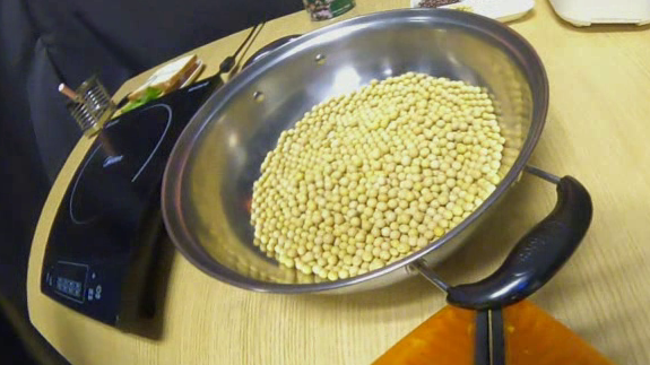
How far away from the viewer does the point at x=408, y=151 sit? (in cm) 23.1 centimeters, roughly.
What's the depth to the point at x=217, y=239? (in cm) 22.5 centimeters.
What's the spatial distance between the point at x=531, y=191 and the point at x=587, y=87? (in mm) Close to 130 millimeters.
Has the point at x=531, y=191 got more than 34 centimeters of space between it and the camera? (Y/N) N
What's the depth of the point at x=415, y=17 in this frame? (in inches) It's roughly 10.2 inches from the lens.
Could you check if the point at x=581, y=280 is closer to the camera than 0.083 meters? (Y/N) N
